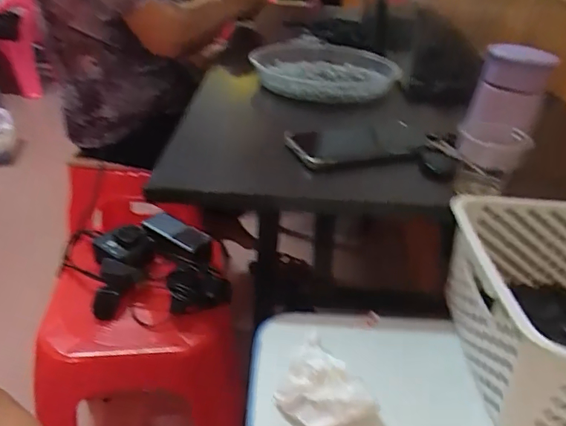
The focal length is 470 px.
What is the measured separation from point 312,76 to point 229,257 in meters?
0.80

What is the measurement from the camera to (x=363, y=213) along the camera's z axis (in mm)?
487

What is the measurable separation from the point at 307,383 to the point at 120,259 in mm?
493

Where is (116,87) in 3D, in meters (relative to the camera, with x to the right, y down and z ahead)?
(-0.363, -0.274, 1.048)

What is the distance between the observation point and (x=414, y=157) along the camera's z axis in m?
0.55

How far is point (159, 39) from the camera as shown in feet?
3.04

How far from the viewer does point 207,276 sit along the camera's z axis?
0.72 meters

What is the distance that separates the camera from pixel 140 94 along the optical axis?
1072 mm

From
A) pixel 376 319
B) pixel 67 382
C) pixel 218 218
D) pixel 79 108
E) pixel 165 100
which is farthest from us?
pixel 218 218

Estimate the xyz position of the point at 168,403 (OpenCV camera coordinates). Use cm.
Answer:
(-26.4, 44.1, 109.3)

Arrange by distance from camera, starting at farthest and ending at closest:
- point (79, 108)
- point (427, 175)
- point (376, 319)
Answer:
point (79, 108) > point (427, 175) > point (376, 319)

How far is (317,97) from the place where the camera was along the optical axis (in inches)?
28.31

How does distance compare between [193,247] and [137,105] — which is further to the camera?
[137,105]

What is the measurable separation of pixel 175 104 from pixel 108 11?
0.28 meters

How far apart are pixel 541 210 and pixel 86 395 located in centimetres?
63.0

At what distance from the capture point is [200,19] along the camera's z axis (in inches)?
36.82

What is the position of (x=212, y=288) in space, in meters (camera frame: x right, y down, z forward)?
(-0.105, 0.114, 0.710)

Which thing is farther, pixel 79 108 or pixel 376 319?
pixel 79 108

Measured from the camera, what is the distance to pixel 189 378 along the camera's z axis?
67.6 centimetres

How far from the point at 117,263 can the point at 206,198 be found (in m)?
0.35

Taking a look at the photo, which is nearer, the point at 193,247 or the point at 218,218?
the point at 193,247

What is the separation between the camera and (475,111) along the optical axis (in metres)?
0.54

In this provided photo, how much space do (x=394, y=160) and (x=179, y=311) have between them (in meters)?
0.39
